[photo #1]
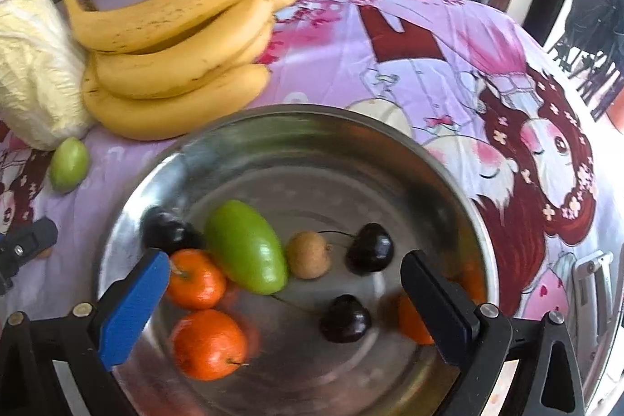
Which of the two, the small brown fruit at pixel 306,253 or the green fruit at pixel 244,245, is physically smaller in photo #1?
The small brown fruit.

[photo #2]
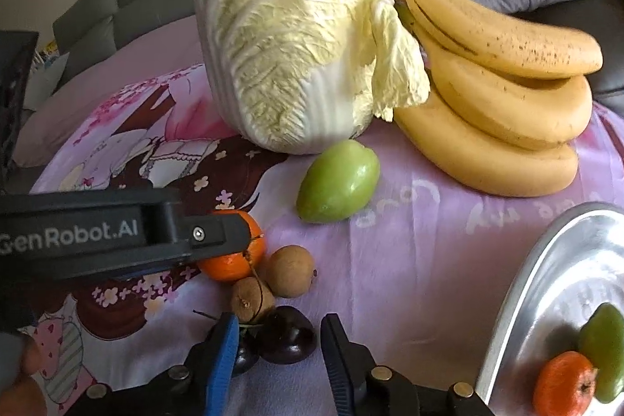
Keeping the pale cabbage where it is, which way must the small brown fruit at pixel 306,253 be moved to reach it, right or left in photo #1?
Left.

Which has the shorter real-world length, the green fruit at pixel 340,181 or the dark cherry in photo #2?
The dark cherry.

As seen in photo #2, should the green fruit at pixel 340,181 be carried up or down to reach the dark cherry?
Down.

